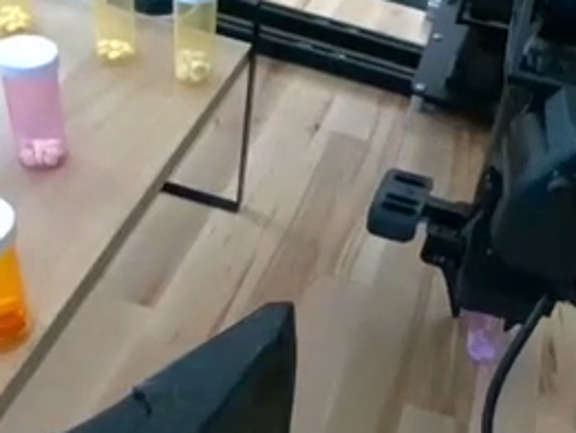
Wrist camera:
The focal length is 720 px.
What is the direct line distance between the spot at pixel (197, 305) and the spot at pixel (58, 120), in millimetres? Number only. 185
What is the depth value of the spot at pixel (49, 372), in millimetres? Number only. 465
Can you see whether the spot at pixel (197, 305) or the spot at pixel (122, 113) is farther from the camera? spot at pixel (197, 305)
